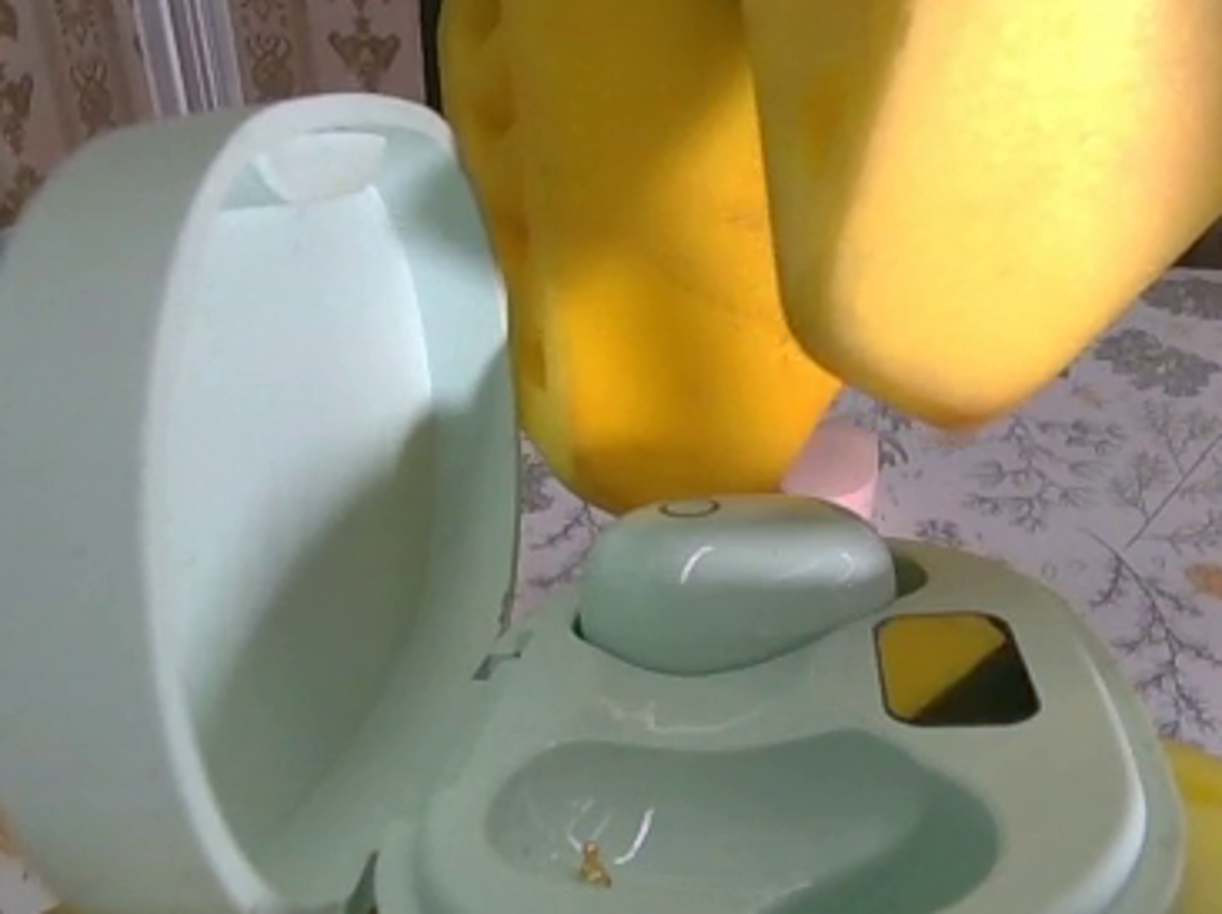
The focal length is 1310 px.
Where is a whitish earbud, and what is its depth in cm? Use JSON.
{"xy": [732, 578], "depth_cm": 8.0}
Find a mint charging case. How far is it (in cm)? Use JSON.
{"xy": [796, 872], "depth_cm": 6.2}
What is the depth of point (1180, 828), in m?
0.060
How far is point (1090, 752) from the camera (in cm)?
6.5
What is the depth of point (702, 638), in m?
0.078
